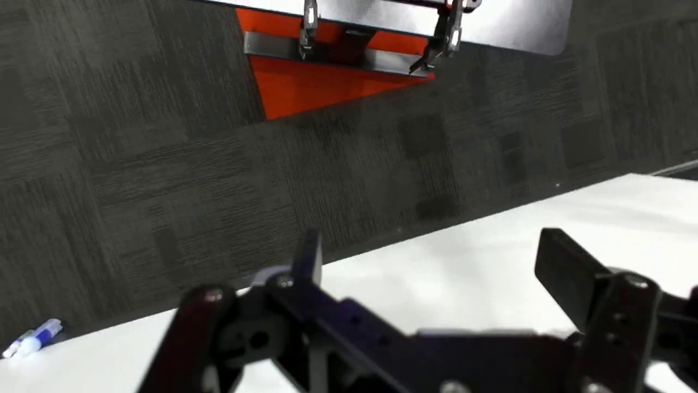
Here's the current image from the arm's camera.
The spot at pixel (613, 166) has a depth from the camera of one hundred fifty-four centimetres.
The estimated distance from the spot at pixel (581, 316) to the spot at pixel (613, 166) is one hundred seventy centimetres.
The range from the camera to the spot at pixel (533, 76) is one hundred forty-four centimetres.
The spot at pixel (270, 220) has a depth from the camera of one hundred thirty-eight centimetres.
The depth at the spot at pixel (581, 316) is thirteen centimetres.
Looking at the spot at pixel (216, 137) and the spot at pixel (142, 344), what sits nearer the lens is the spot at pixel (142, 344).
Seen from the camera, the spot at pixel (295, 81) lies at a depth of one hundred thirty-three centimetres.
